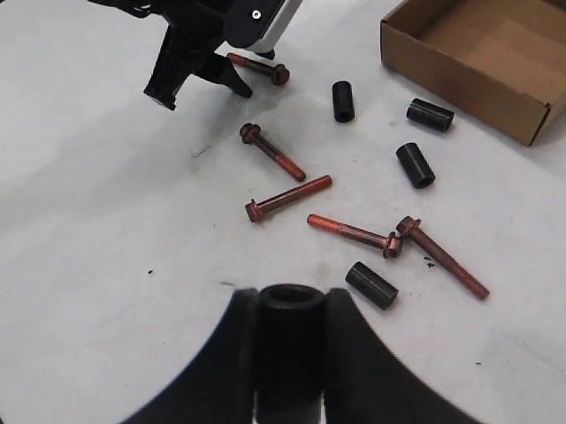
Operator: distance from camera to point column 297, row 361, in mm? Roughly is fine.
Robot: 106 millimeters
Operator: how far point column 84, row 378 from point column 192, row 240
Use mm. Roughly is fine.
Robot: 127 millimeters
Operator: Could you check which is nearer to the camera, point column 84, row 378 or point column 39, row 95?
Robot: point column 84, row 378
Operator: closer to camera: point column 132, row 332 or point column 415, row 35?
Robot: point column 132, row 332
Operator: Tell me how far into the scene point column 192, row 240 sits, measured from the camera. Use mm. Roughly is fine.
Robot: 361 millimeters
Operator: Give me the range from the camera to point column 72, row 323. Use mm. Roughly is fine.
Robot: 347 millimeters
Operator: Checking: how far is point column 132, row 332 from point column 297, row 361, in mm? Roughly is fine.
Robot: 267 millimeters
Operator: Measure point column 72, row 323 to point column 39, row 95, straight line. Use mm. Roughly is fine.
Robot: 260 millimeters
